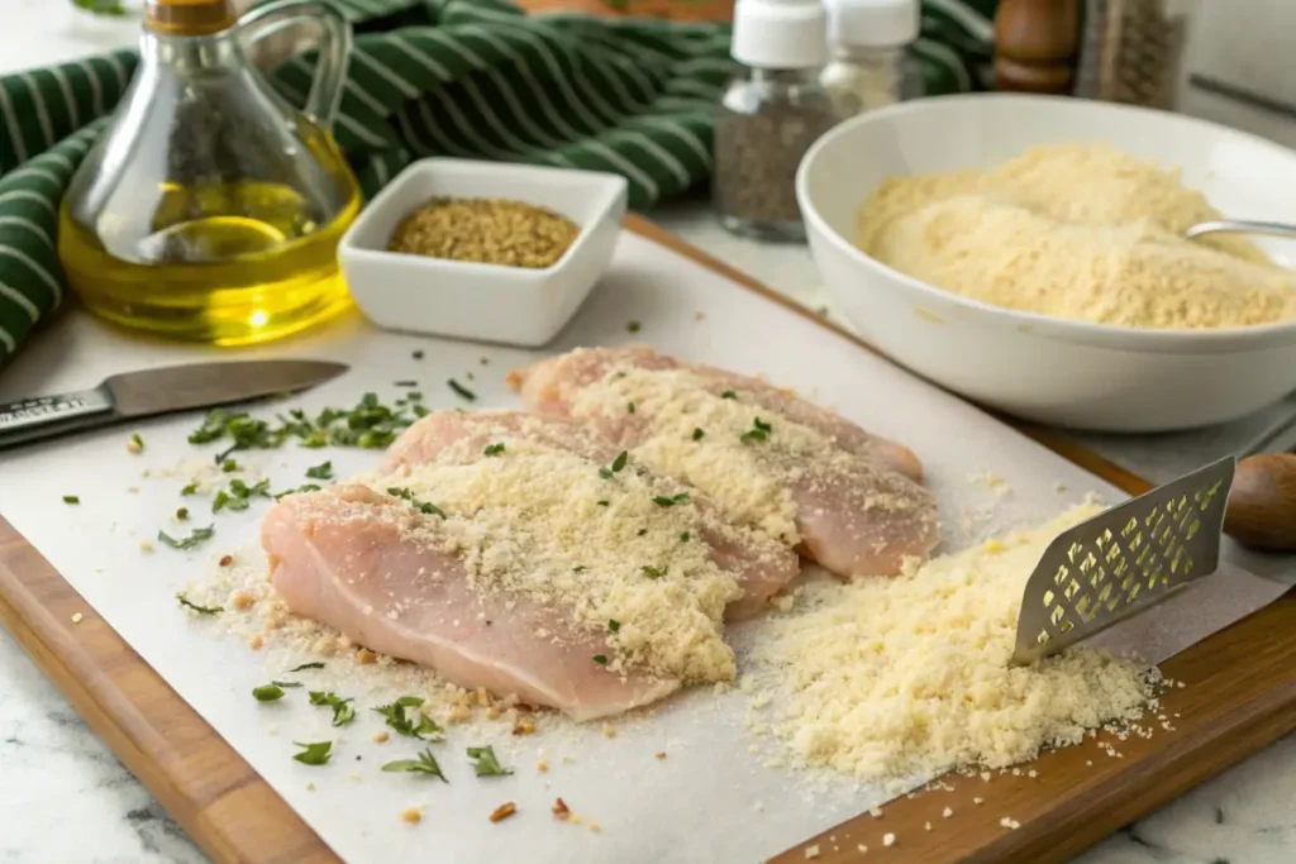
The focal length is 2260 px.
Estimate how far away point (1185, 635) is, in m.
0.721
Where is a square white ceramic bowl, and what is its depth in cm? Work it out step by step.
Pixel: (476, 282)
Edge pixels: (343, 275), (618, 230)
Size in the image = sqrt((618 - 343)^2 + (275 - 230)^2) = 279 px
True size: about 11.1 cm
Depth = focal length * true size / size in the image = 2260 * 11.1 / 279 = 89.9 cm
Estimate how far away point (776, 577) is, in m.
0.741
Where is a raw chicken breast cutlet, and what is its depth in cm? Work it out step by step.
Pixel: (527, 563)
Edge pixels: (266, 525), (763, 598)
Size in the image = sqrt((763 - 266)^2 + (598 - 525)^2) = 502 px
True size: about 15.9 cm
Depth = focal length * true size / size in the image = 2260 * 15.9 / 502 = 71.6 cm
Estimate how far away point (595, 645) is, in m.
0.692
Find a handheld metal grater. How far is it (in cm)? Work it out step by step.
Pixel: (1124, 562)
Edge pixels: (1013, 655), (1235, 464)
Size in the image = sqrt((1235 - 1013)^2 + (655 - 464)^2) = 293 px
True size: about 9.1 cm
Depth = focal length * true size / size in the image = 2260 * 9.1 / 293 = 70.2 cm
